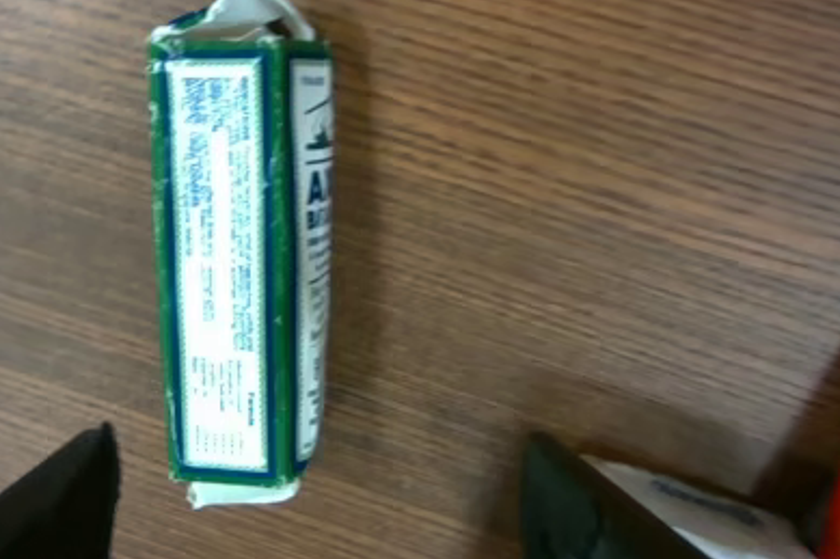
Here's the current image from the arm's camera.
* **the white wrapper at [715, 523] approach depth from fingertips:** 0.04 m
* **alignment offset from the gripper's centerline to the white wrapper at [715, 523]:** right by 0.09 m, down by 0.05 m
